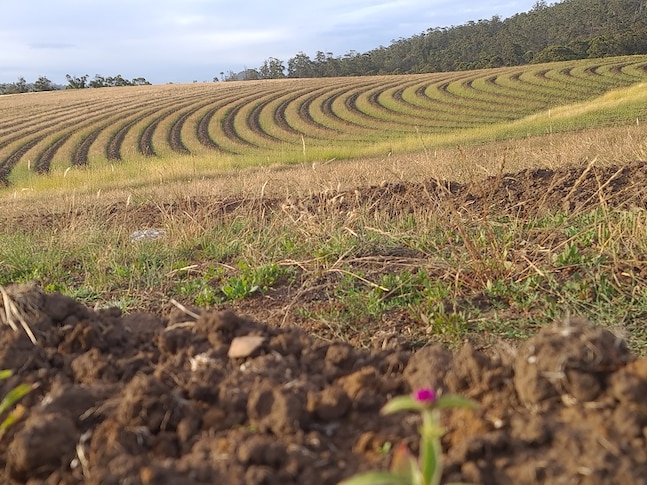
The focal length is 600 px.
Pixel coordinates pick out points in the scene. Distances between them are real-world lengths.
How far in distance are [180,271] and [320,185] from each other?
4.50m

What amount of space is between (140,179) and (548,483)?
724 inches

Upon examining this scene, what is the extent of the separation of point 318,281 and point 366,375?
2.24 meters

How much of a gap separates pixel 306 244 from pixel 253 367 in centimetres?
285

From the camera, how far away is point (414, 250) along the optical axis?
14.3 ft

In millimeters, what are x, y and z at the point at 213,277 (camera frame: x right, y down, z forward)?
(-792, 252, 4264)

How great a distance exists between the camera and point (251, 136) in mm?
33781

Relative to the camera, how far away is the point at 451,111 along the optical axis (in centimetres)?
3622

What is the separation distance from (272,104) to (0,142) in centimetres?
1845

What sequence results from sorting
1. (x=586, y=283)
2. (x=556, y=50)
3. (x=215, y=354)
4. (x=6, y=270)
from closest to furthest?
(x=215, y=354) → (x=586, y=283) → (x=6, y=270) → (x=556, y=50)

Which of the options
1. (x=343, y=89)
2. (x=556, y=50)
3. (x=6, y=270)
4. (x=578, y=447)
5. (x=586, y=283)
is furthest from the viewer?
(x=556, y=50)

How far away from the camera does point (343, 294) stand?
3.74m

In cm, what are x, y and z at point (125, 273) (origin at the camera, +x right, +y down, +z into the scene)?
(-150, 24, 446)

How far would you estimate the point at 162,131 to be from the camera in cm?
3596

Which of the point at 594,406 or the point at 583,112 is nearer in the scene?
the point at 594,406

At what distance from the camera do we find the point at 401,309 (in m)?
3.49

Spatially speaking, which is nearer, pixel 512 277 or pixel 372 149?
pixel 512 277

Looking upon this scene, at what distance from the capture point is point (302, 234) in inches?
196

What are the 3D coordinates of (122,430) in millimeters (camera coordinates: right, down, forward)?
(-516, 482, 1507)

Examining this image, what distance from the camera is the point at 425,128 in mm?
32189

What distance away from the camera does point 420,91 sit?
1729 inches

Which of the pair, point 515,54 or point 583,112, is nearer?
point 583,112

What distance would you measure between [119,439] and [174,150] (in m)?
30.7
